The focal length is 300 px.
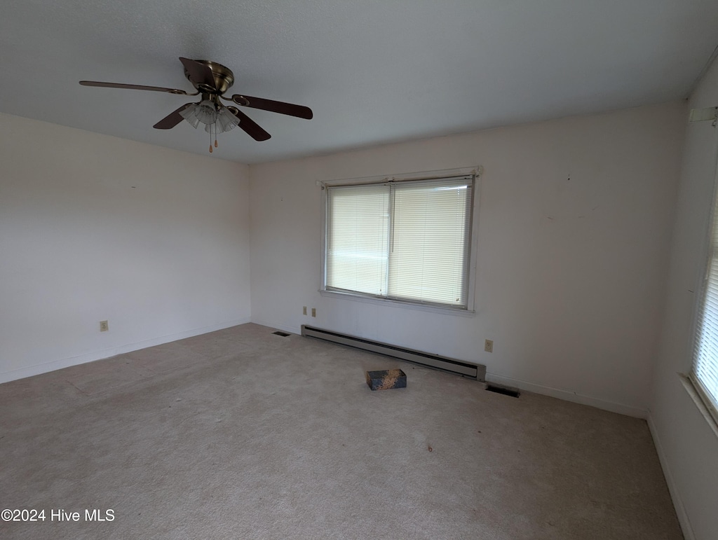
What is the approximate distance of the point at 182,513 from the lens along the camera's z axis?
145 centimetres

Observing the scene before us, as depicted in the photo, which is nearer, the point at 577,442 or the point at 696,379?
the point at 696,379

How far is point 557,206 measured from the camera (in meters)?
2.55

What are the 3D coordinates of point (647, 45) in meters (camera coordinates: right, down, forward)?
(1.47, -1.15, 1.54)

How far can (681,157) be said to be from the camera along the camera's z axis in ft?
6.99

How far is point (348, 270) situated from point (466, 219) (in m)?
1.54

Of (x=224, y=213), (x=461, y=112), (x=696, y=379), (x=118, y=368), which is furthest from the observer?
(x=224, y=213)

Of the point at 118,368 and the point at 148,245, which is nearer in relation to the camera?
the point at 118,368

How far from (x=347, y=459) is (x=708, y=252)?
2.25 meters

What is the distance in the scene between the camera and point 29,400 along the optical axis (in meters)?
2.39

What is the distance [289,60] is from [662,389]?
3.18 m

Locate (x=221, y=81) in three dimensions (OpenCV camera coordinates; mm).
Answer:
(-819, -1121, 1792)

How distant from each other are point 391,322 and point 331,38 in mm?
2700

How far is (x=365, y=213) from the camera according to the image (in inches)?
141

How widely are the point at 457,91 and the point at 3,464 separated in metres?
3.61

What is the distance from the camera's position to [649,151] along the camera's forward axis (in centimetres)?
222

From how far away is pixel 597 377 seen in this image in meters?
2.48

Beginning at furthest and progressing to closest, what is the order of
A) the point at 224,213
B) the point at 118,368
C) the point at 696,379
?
the point at 224,213 → the point at 118,368 → the point at 696,379

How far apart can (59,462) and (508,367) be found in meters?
3.34

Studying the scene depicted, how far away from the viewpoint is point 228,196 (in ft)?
14.4

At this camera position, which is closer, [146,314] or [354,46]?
[354,46]

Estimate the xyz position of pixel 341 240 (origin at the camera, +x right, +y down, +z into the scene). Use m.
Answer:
(-0.22, -0.37, 3.81)

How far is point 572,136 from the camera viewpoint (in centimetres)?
246
